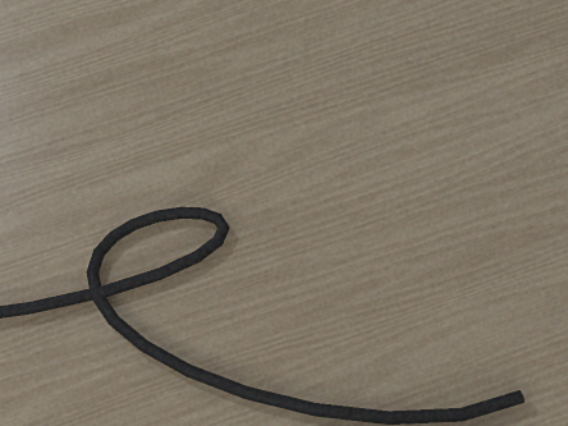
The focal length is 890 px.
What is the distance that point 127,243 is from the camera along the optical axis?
30.8 cm

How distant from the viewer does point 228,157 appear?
1.057ft

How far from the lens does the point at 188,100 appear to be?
33.6 cm

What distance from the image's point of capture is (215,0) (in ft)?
1.179

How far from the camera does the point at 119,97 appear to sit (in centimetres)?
33.9

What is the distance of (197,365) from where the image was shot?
0.933 ft

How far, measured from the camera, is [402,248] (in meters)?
0.299

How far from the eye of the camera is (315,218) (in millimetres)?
307

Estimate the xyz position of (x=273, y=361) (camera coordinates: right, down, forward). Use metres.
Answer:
(-0.003, 0.047, 0.283)

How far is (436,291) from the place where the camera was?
29.0cm

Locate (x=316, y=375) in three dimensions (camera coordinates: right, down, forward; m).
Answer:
(0.010, 0.051, 0.279)
